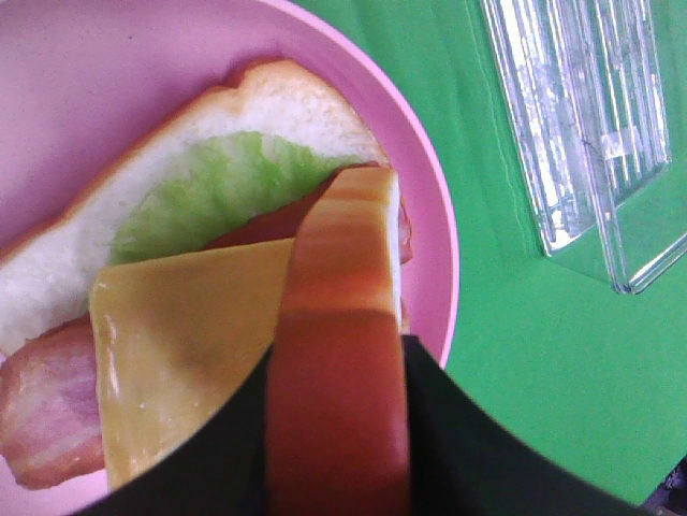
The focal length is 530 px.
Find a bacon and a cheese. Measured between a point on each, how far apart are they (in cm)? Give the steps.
Bacon: at (50, 443), depth ≈ 14.5 cm
Cheese: at (185, 323), depth ≈ 12.9 cm
Offset across the image ≈ 5.4 cm
Depth offset = 14.5 − 12.9 = 1.6 cm
Total distance = √(offset across the image² + depth offset²) = √(5.4² + 1.6²) = 5.6 cm
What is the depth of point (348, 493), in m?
0.068
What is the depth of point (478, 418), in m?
0.083
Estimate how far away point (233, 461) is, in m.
0.071
